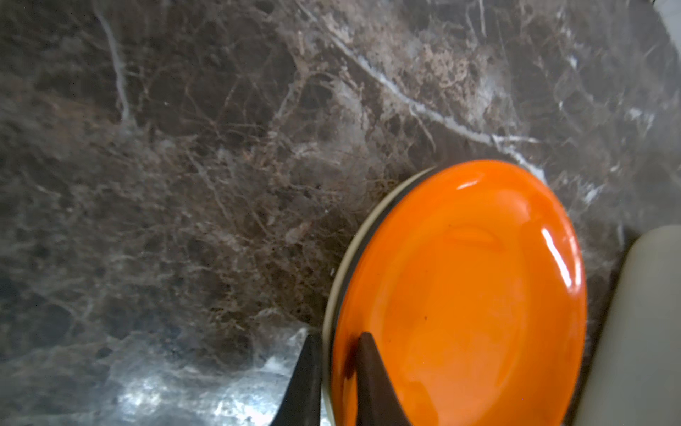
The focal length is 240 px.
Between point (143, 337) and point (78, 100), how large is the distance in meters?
0.08

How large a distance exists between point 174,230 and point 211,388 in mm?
61

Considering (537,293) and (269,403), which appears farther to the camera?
(537,293)

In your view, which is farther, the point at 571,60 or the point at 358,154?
the point at 571,60

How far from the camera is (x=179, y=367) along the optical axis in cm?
9.2

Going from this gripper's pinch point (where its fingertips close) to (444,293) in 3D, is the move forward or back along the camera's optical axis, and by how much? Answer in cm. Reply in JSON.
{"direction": "forward", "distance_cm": 2.2}

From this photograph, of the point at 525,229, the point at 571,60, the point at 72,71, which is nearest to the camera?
the point at 72,71

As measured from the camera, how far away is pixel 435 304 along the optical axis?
115 millimetres

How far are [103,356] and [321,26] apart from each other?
5.85 inches

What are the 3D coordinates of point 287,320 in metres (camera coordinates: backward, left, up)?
(-0.106, 0.022, -0.045)

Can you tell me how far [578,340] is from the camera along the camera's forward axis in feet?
0.44

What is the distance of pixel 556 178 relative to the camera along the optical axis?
0.562 feet

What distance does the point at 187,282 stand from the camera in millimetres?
92

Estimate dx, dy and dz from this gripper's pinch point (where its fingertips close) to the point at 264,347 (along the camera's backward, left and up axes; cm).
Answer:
(-0.9, 3.1, -0.4)

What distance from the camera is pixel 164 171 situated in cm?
8.8

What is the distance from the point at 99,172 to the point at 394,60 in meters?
0.13

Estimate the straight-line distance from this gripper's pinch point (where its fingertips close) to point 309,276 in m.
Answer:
0.03

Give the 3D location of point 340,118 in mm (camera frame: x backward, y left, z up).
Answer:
(-112, -2, 41)

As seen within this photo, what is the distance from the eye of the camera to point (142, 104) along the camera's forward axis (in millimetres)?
85

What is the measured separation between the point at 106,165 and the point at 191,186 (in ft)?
0.09

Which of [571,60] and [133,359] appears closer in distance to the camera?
[133,359]

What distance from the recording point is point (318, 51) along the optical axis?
10.7 cm

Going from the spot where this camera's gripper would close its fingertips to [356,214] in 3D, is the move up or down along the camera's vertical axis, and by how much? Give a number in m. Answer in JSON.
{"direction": "up", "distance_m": 0.050}

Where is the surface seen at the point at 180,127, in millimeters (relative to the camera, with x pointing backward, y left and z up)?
(-90, 59, 30)

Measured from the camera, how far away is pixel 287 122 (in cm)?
10.3

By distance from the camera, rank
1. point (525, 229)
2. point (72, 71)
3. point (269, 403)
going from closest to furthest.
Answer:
1. point (72, 71)
2. point (269, 403)
3. point (525, 229)
